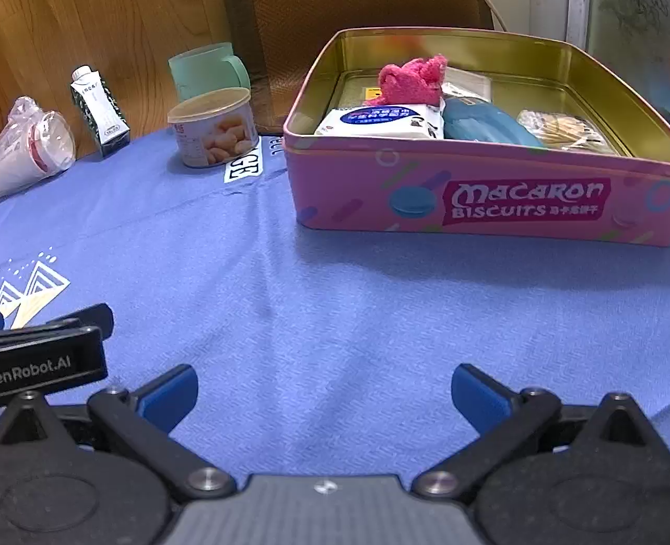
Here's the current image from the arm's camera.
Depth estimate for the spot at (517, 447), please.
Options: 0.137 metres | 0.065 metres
0.065 metres
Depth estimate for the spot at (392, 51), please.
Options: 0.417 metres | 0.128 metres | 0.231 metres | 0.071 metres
0.417 metres
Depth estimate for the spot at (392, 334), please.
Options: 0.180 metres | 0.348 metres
0.180 metres
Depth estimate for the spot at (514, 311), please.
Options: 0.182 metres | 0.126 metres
0.182 metres
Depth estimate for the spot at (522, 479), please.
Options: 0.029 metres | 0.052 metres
0.052 metres
